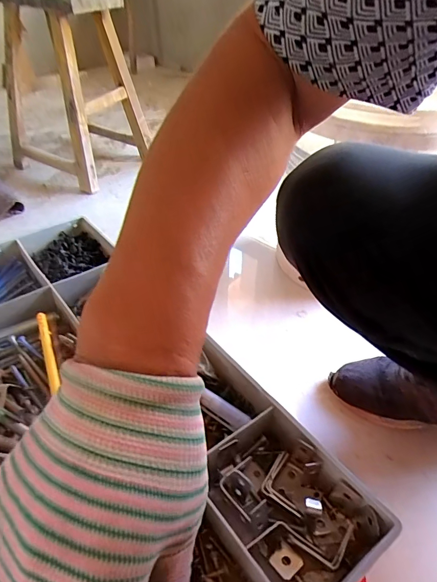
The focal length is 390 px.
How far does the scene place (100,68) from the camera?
5.739ft

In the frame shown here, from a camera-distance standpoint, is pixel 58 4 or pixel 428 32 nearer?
pixel 428 32

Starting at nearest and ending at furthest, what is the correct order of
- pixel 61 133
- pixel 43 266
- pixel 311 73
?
pixel 311 73, pixel 43 266, pixel 61 133

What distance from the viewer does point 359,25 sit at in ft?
0.68

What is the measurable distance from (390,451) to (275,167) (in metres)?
0.47

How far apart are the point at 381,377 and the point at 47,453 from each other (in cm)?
52.4

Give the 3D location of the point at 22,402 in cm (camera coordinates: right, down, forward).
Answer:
(-15.2, 8.6, 29.7)

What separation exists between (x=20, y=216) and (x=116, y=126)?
31.34 inches

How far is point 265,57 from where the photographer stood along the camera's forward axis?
0.767ft

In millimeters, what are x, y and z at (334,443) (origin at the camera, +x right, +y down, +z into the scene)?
(163, 215, 560)

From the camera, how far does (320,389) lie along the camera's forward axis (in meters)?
0.62

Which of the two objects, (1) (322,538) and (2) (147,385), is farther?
(1) (322,538)

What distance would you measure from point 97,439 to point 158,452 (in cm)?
2.7

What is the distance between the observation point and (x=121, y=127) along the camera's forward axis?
1589mm

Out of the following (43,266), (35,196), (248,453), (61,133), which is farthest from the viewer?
(61,133)

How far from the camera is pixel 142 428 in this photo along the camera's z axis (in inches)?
6.61

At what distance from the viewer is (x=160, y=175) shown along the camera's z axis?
22.4 centimetres

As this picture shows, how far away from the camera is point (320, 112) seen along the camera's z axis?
0.28m

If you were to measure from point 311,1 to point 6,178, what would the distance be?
46.00 inches

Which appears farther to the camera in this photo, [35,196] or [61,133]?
[61,133]

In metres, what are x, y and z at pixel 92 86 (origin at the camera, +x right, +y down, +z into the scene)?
(-0.596, -0.968, 1.844)

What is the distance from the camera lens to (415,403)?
0.55m

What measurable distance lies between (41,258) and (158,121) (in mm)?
1188
